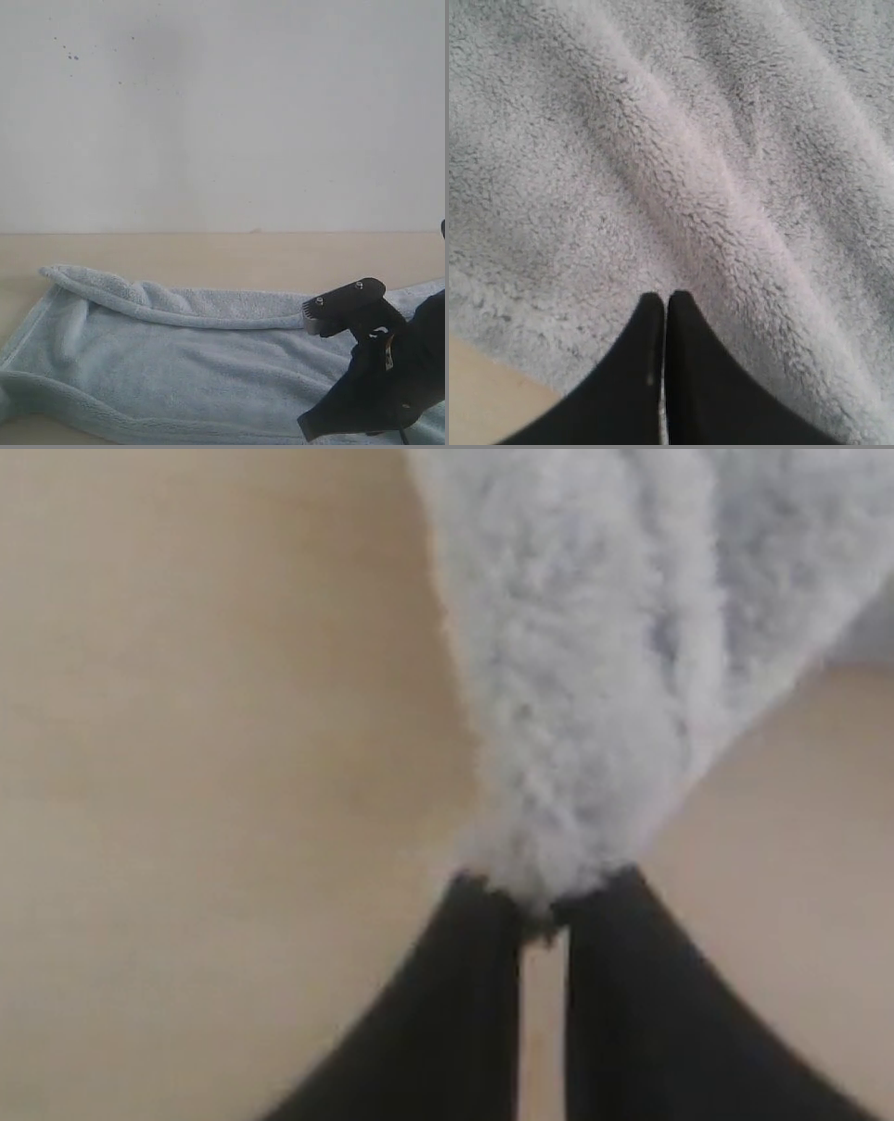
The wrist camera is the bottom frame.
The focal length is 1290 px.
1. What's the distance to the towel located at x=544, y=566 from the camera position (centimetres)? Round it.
14 centimetres
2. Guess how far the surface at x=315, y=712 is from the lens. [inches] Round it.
5 inches
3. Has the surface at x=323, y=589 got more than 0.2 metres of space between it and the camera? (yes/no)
No
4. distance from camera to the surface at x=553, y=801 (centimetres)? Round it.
13 centimetres
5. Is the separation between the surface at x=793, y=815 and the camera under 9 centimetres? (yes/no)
No
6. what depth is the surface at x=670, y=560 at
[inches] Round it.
6 inches
